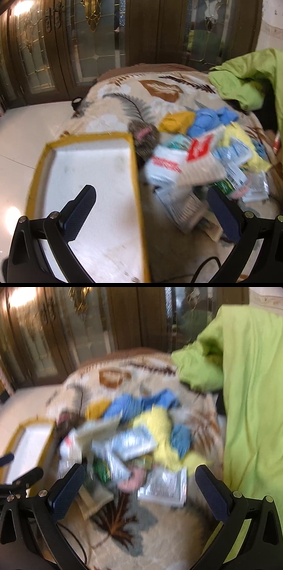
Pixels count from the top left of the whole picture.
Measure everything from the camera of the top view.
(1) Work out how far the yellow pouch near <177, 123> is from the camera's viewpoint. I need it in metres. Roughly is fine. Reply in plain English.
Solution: The range from the camera to the yellow pouch near <177, 123> is 0.25 metres.
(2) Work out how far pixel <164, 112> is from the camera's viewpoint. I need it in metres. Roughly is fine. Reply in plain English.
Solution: The range from the camera to pixel <164, 112> is 0.33 metres.
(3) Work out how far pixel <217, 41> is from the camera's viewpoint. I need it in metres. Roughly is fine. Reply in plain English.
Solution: The range from the camera to pixel <217, 41> is 0.65 metres.
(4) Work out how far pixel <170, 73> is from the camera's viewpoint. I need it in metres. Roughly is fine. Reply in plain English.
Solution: The range from the camera to pixel <170, 73> is 0.50 metres.
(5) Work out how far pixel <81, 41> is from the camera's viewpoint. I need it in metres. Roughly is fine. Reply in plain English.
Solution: The range from the camera to pixel <81, 41> is 0.79 metres.
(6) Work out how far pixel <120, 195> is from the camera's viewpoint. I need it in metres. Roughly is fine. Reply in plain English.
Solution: The range from the camera to pixel <120, 195> is 0.20 metres.
